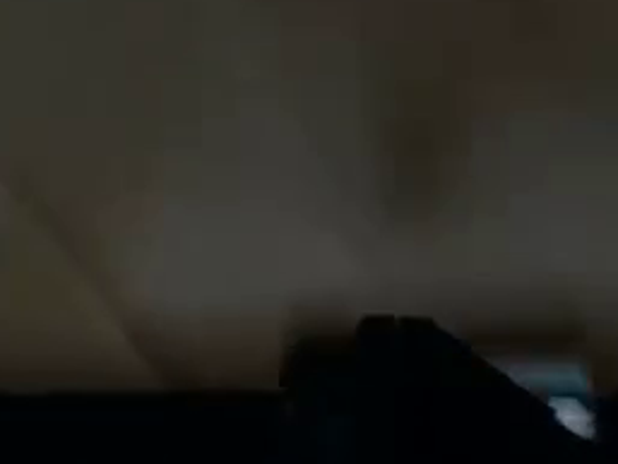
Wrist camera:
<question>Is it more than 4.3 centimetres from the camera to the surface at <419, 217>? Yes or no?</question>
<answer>yes</answer>
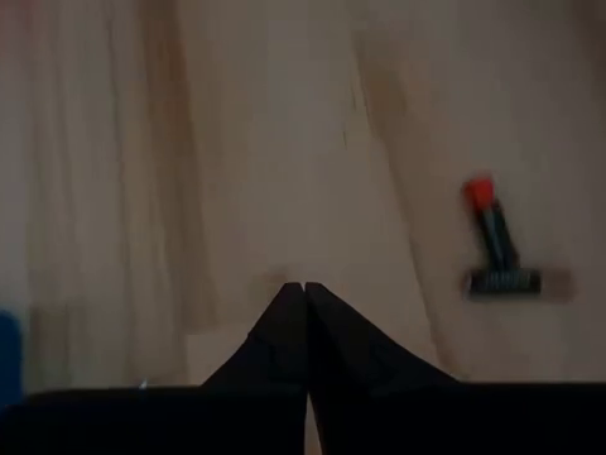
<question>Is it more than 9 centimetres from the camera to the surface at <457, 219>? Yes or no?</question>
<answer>yes</answer>
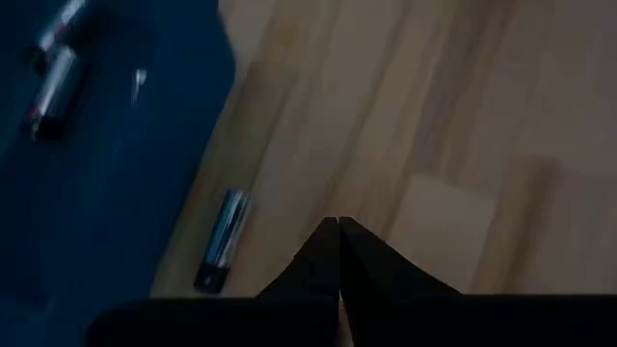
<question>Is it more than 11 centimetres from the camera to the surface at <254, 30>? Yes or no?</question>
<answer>yes</answer>
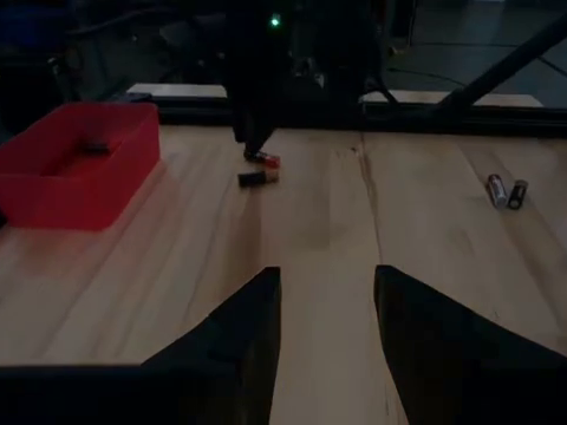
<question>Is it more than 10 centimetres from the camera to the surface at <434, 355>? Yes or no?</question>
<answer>no</answer>
